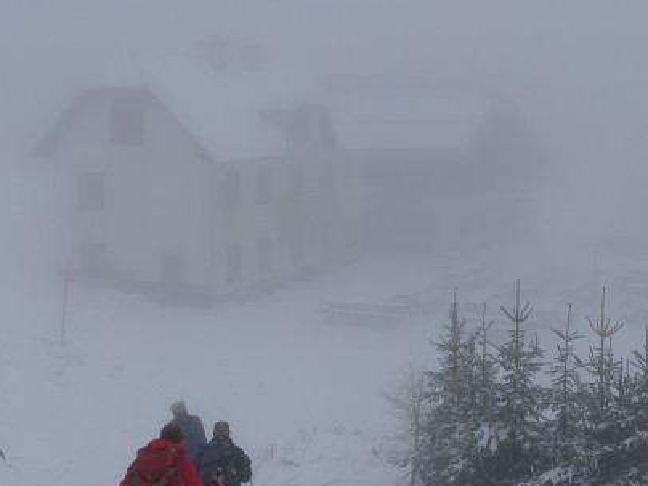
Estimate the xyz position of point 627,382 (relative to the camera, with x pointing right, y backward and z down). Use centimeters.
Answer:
(423, -1274, 195)

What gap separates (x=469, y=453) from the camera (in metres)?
13.5

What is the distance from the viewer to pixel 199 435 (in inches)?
417

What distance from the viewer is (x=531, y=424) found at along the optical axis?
13.6m

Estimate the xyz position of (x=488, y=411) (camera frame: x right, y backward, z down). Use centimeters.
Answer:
(246, -1378, 252)

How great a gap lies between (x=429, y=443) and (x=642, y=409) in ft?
11.5

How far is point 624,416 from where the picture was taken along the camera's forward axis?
41.0ft

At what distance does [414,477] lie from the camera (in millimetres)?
14770

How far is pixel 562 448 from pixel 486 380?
4.95 ft

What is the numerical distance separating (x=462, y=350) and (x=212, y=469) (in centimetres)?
680

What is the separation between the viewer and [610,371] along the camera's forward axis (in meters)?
13.2

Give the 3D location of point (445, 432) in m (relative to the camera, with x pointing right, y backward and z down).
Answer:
(1.85, -14.07, 2.89)

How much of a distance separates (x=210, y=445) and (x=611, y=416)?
6.36 m

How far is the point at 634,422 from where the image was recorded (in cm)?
1236

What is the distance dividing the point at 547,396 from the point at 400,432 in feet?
23.7

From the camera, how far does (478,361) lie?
14145mm

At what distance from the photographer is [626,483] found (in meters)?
12.1
